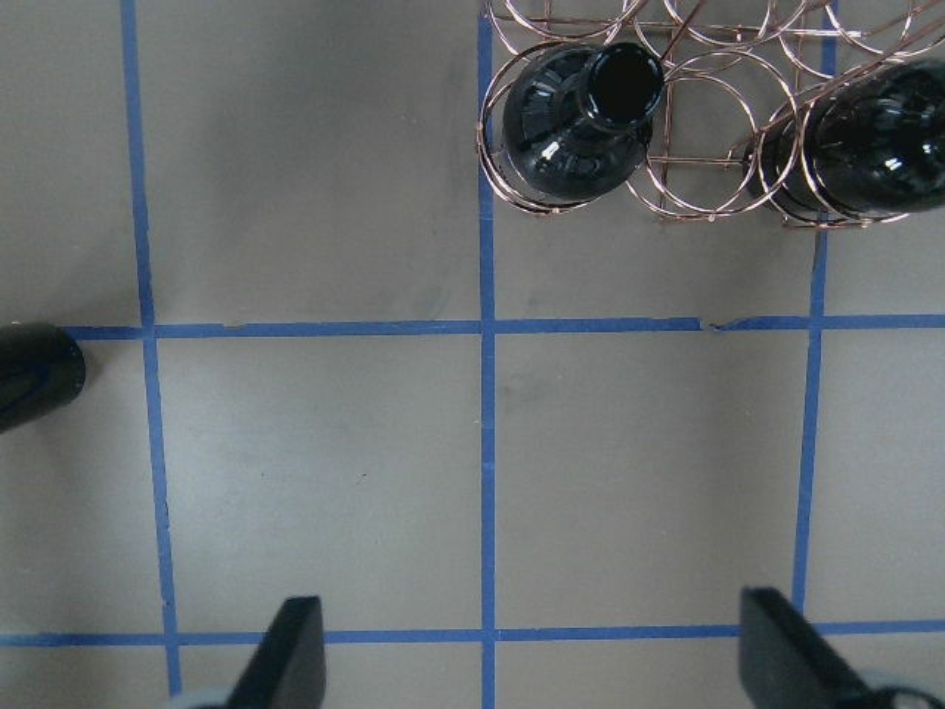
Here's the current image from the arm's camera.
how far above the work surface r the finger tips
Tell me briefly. The fingertips are 34.0 centimetres off the work surface.
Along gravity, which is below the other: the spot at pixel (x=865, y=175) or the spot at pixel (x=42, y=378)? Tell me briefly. The one that's lower is the spot at pixel (x=42, y=378).
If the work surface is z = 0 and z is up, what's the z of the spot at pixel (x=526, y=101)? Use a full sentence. The spot at pixel (x=526, y=101) is 16.7 centimetres above the work surface.
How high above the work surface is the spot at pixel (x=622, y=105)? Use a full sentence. Measured up from the work surface, the spot at pixel (x=622, y=105) is at 25.2 centimetres.
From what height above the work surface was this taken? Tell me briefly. The lens's height over the work surface is 49.0 centimetres.
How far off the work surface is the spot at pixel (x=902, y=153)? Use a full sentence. Measured up from the work surface, the spot at pixel (x=902, y=153) is at 16.9 centimetres.
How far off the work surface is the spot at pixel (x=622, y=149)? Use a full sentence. Measured up from the work surface, the spot at pixel (x=622, y=149) is at 17.2 centimetres.
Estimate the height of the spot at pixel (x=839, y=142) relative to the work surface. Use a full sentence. Relative to the work surface, the height of the spot at pixel (x=839, y=142) is 13.7 centimetres.
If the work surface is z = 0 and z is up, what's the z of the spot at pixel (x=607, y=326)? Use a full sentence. Measured up from the work surface, the spot at pixel (x=607, y=326) is at 0.0 centimetres.
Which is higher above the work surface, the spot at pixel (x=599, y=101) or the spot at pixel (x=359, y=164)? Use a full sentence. Of the spot at pixel (x=599, y=101) and the spot at pixel (x=359, y=164), the spot at pixel (x=599, y=101) is higher.
